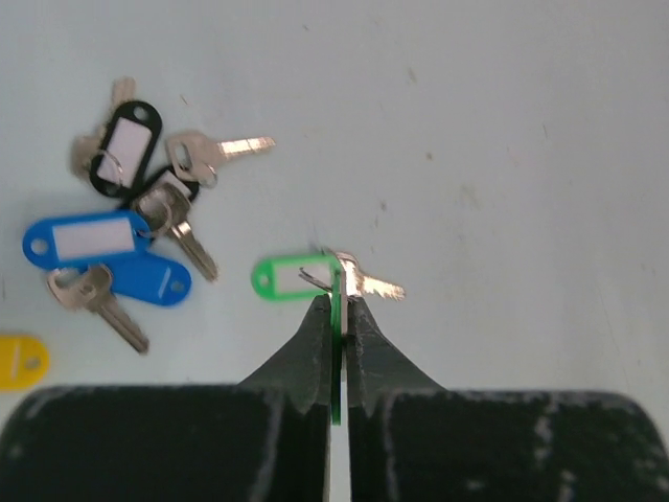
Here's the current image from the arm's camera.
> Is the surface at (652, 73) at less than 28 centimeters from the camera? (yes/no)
No.
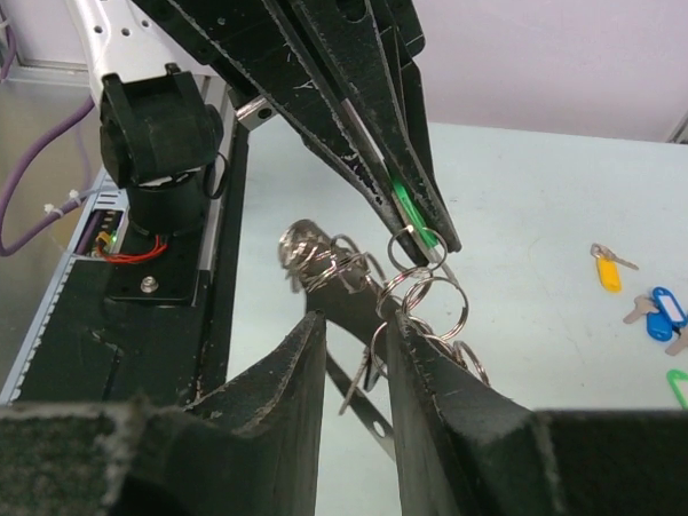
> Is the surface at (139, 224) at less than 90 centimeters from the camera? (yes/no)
Yes.
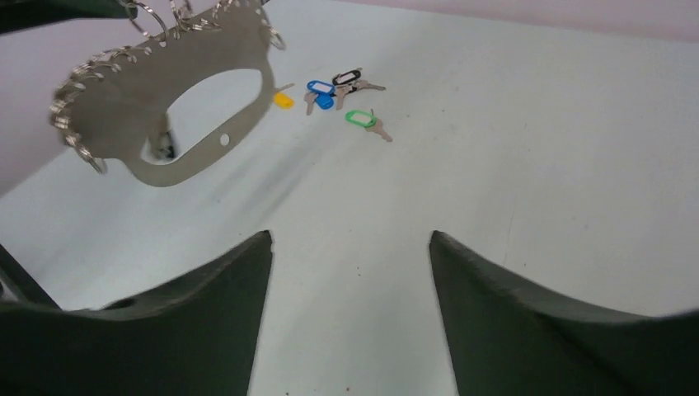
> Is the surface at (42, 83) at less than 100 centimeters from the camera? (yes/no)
Yes.
